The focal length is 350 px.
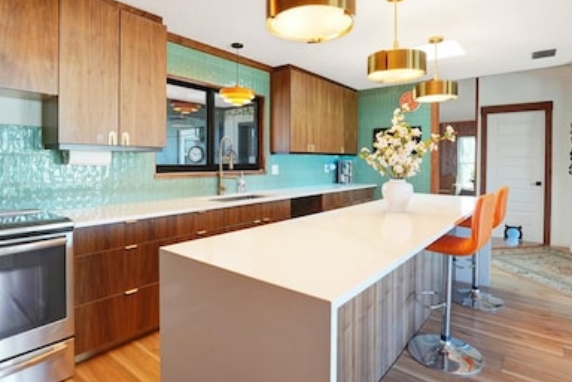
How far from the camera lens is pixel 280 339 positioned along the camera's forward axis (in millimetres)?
1091

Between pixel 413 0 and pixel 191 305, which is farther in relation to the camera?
pixel 413 0

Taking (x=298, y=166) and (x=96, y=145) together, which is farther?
(x=298, y=166)

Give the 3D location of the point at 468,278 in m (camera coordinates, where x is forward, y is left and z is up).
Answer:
(3.64, -1.83, -0.85)

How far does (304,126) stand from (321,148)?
48 centimetres

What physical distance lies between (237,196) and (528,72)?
15.9 feet

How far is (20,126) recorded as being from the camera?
7.78ft

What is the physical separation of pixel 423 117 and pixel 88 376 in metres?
4.82

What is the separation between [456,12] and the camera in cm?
266

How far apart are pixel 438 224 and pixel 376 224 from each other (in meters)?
0.35

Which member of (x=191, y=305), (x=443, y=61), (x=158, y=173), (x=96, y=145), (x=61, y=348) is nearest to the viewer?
(x=191, y=305)

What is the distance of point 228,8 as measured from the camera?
8.58ft

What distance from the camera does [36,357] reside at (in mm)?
1984

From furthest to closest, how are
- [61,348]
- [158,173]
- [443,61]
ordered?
1. [443,61]
2. [158,173]
3. [61,348]

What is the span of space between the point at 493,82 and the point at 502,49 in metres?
2.23

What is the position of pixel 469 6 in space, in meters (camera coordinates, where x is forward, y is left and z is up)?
(2.56, -1.38, 1.39)

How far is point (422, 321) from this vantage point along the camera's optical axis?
2.81m

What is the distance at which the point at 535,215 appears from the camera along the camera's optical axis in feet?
17.9

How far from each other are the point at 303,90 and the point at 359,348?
10.8 ft

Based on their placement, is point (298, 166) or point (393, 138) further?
point (298, 166)

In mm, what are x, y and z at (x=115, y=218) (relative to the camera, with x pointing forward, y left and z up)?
(2306, 1108, -165)

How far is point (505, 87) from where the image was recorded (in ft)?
17.9

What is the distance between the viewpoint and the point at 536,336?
2.64 meters
